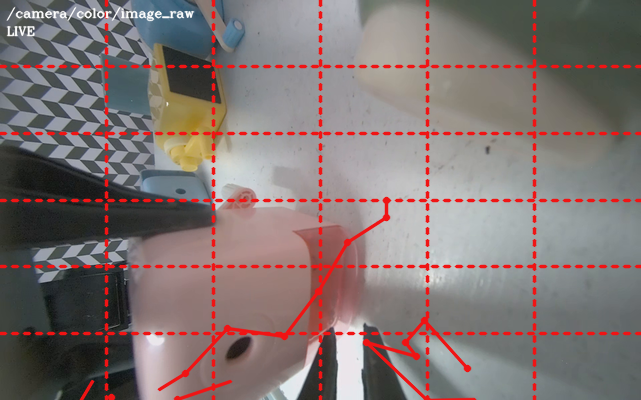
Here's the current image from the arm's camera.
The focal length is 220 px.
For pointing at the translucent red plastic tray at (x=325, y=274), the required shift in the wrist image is up.
